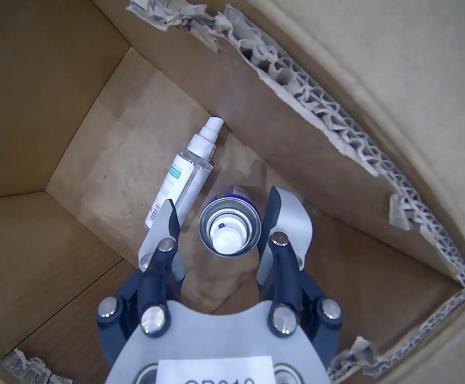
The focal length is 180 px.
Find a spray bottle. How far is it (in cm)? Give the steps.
Location: (191, 167)
Edges: (171, 165), (204, 183)
Size in pixels = sqrt((204 - 171)**2 + (183 - 165)**2) = 38 px
Real size ~ 3.8 cm
Depth = focal length * real size / size in pixels = 180 * 3.8 / 38 = 18.0 cm
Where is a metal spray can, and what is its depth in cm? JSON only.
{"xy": [230, 223], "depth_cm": 10.7}
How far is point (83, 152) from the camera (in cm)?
21.5
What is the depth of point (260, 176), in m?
0.213
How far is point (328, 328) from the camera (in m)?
0.063
